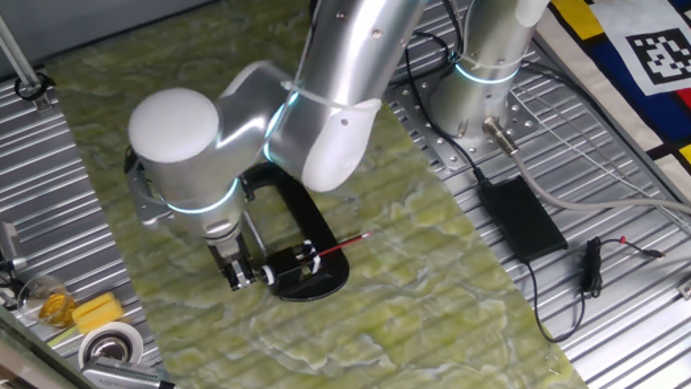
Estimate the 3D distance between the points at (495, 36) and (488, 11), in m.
0.044
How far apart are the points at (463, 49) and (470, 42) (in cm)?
2.9
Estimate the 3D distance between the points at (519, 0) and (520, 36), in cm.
9.1
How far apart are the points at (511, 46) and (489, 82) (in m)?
0.087
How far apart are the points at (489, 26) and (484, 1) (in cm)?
4.0
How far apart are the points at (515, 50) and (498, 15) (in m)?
0.086
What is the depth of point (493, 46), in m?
1.004
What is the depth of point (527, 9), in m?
0.919
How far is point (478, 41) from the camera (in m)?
1.010
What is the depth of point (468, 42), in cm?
103.2
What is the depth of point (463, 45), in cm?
104.8
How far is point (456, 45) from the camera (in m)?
1.076
